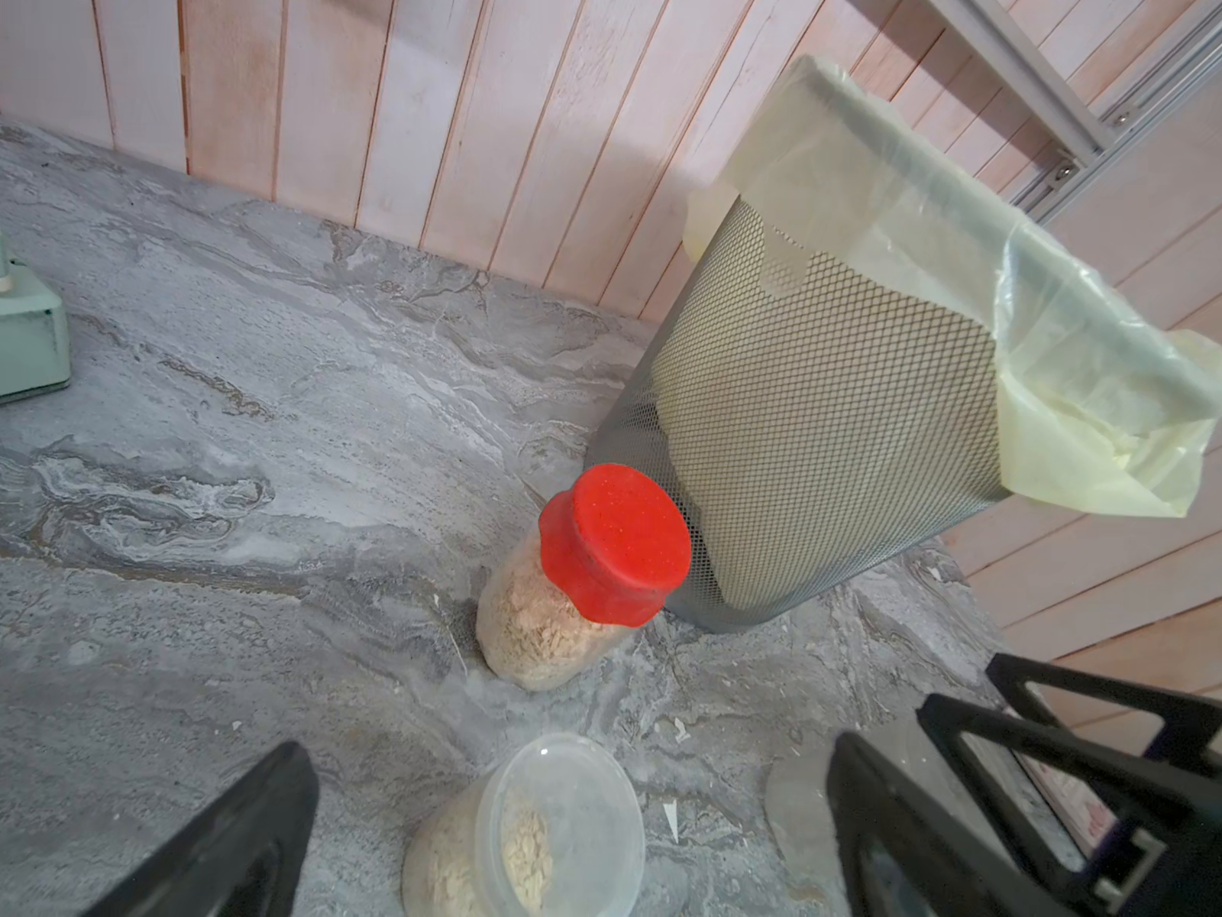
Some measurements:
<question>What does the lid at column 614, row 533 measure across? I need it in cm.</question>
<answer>About 6.9cm across.</answer>
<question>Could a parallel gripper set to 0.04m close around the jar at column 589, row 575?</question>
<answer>no</answer>
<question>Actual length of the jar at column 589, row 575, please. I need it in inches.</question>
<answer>Best guess, 5.0in.</answer>
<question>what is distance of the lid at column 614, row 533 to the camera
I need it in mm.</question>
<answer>Somewhere near 223mm.</answer>
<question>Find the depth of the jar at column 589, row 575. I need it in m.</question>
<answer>About 0.217m.</answer>
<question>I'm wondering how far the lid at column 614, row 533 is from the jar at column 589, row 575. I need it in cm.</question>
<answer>Close to 2.0cm.</answer>
